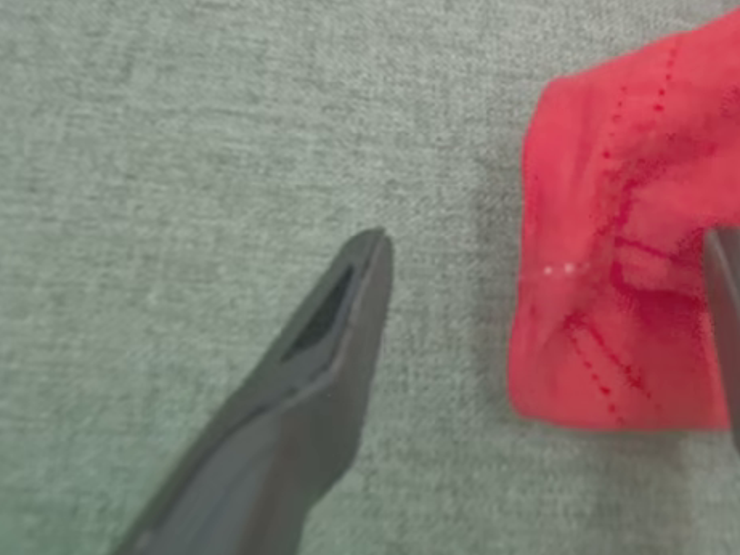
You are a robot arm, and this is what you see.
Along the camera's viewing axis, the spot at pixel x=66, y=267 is 4.5 inches out.
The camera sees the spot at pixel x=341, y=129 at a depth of 5.0 inches.
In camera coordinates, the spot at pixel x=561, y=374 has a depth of 4.0 inches.
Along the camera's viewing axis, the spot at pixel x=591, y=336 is 4.1 inches out.
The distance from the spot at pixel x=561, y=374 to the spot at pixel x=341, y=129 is 2.1 inches.
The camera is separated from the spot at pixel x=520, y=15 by 5.5 inches.
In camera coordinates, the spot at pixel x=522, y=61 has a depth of 5.3 inches.
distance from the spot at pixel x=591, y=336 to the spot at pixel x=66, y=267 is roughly 2.8 inches
